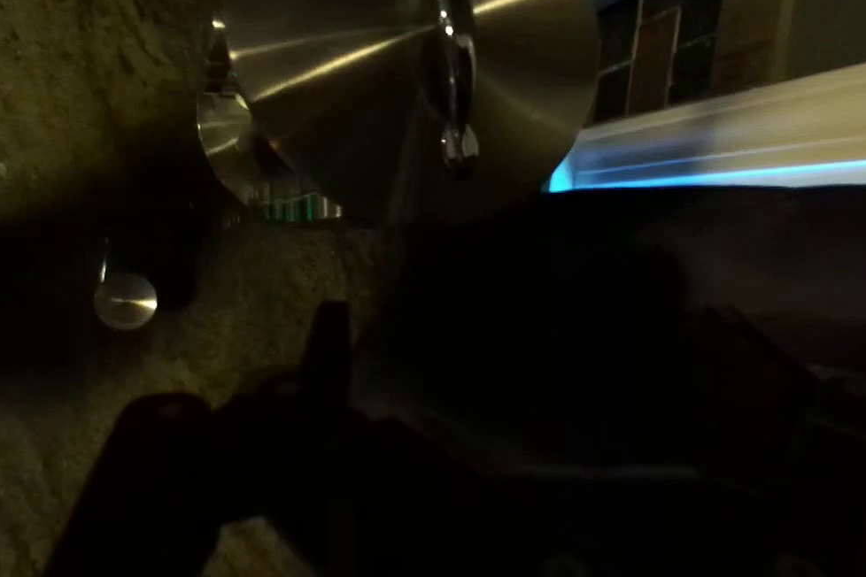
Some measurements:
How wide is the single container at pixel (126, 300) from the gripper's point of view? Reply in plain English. The width of the single container at pixel (126, 300) is 1.8 inches.
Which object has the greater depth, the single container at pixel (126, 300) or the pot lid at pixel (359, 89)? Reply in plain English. Ranking the single container at pixel (126, 300) and the pot lid at pixel (359, 89) by depth, the farther comes out as the single container.
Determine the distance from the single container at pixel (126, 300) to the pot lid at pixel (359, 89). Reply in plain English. The distance of the single container at pixel (126, 300) from the pot lid at pixel (359, 89) is about 11.6 inches.
